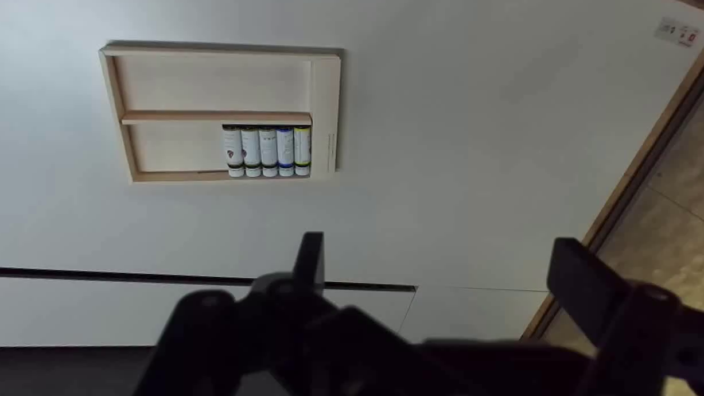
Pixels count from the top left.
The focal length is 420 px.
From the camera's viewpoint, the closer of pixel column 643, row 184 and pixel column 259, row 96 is pixel column 259, row 96.
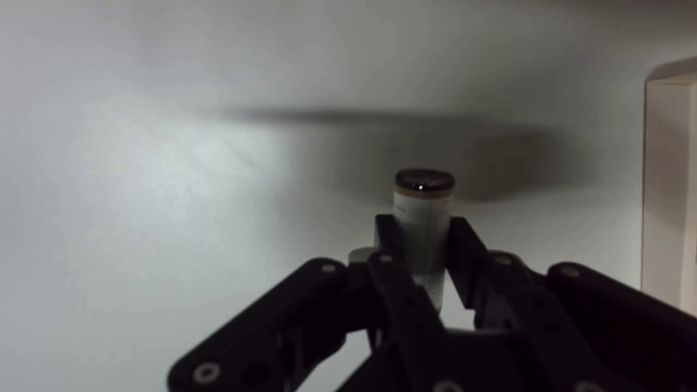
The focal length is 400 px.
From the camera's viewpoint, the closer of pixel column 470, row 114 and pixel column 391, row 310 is pixel column 391, row 310.
